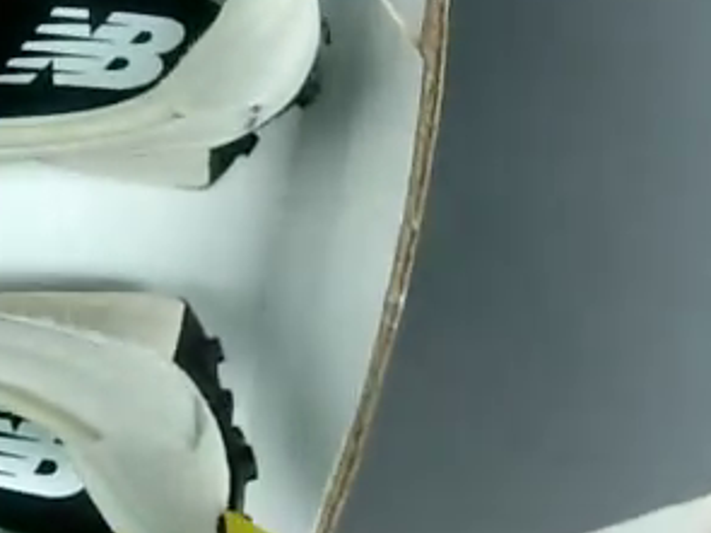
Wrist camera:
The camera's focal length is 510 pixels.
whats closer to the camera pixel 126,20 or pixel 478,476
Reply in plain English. Looking at pixel 126,20 and pixel 478,476, the camera sits closer to pixel 126,20.
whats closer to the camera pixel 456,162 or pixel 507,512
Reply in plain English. Looking at pixel 456,162 and pixel 507,512, the camera sits closer to pixel 456,162.
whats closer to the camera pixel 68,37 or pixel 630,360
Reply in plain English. Looking at pixel 68,37 and pixel 630,360, the camera sits closer to pixel 68,37.
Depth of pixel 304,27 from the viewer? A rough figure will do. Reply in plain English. Pixel 304,27 sits 10 cm from the camera.
